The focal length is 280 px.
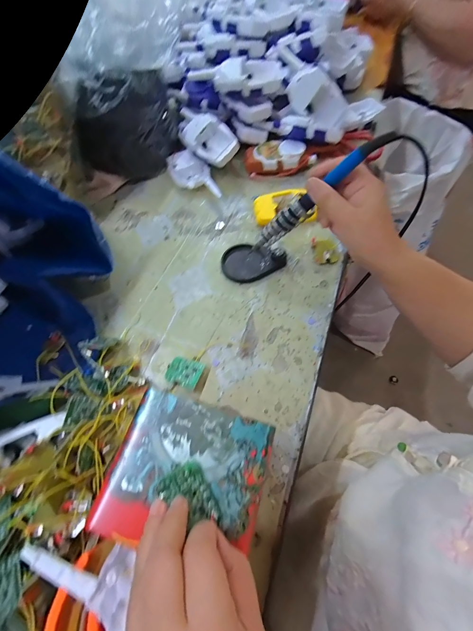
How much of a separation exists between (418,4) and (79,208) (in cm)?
98.1

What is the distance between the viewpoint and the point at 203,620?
128 millimetres

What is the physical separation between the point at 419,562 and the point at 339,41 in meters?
0.80

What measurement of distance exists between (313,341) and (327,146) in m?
0.36

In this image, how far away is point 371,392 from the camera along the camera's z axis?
100.3 centimetres

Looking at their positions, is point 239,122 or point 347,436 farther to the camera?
point 239,122

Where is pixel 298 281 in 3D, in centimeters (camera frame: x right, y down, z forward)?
(8.9, -4.8, 40.1)

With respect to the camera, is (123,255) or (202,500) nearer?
(202,500)

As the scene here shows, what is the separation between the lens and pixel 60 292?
1.117 feet

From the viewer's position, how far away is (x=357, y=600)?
25.8cm

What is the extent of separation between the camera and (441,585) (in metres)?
0.18

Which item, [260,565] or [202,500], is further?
[260,565]

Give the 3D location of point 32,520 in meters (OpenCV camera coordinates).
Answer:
(-0.167, 0.167, 0.229)

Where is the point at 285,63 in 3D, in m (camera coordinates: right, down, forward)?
(0.082, -0.421, 0.469)

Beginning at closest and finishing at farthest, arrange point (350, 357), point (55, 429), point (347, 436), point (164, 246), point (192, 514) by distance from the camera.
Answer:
point (192, 514) → point (55, 429) → point (347, 436) → point (164, 246) → point (350, 357)

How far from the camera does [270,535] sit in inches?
10.58

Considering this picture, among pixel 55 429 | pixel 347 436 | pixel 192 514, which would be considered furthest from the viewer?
pixel 347 436

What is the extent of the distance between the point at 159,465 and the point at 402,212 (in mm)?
692

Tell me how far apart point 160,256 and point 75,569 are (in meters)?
0.36

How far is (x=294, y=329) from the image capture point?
1.199ft

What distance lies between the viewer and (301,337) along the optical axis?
35.9 centimetres

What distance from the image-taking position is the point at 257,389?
332 mm

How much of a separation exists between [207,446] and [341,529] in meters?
0.20
